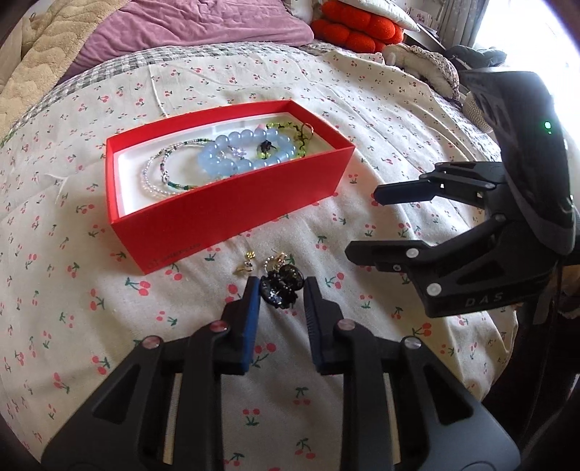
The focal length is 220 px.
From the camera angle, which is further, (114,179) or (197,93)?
(197,93)

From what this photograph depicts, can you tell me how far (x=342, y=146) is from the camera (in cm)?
17.4

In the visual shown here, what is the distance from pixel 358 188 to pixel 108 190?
0.207 meters

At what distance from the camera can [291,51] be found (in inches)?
16.52

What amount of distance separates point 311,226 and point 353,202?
0.173ft

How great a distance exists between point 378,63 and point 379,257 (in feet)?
1.708

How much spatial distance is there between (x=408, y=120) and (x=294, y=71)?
245 mm

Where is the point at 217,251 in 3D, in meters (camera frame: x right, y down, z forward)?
(-0.043, 0.016, 0.149)

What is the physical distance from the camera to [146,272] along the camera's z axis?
127 millimetres

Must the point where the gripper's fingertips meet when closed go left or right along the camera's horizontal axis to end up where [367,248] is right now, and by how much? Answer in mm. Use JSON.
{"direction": "right", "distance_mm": 53}

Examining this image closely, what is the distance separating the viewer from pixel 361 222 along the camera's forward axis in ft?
0.615

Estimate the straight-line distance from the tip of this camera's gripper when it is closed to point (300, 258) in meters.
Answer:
0.037

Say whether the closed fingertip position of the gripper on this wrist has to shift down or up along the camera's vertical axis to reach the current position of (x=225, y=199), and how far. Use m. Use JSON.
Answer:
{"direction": "up", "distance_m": 0.051}

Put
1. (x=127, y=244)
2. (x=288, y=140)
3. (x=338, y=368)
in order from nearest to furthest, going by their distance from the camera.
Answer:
(x=338, y=368)
(x=127, y=244)
(x=288, y=140)

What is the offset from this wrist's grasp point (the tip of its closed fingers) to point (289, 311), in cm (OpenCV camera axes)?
(0.6, 1.9, 0.7)

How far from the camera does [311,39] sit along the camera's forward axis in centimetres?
56.1

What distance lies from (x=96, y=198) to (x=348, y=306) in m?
0.222

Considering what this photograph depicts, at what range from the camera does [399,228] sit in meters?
0.171

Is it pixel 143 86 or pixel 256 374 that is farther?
pixel 143 86

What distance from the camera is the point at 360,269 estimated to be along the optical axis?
166mm

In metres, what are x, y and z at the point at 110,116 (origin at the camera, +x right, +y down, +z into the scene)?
(-0.234, -0.154, 0.211)

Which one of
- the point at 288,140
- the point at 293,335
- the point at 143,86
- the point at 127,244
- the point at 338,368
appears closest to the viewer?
the point at 338,368

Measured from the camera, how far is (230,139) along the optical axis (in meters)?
0.161

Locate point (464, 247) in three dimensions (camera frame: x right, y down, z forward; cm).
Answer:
(9.5, 1.0, 8.6)

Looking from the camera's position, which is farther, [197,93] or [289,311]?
[197,93]

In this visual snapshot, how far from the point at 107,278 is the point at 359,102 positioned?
0.443 metres

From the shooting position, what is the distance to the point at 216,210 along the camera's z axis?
0.127 metres
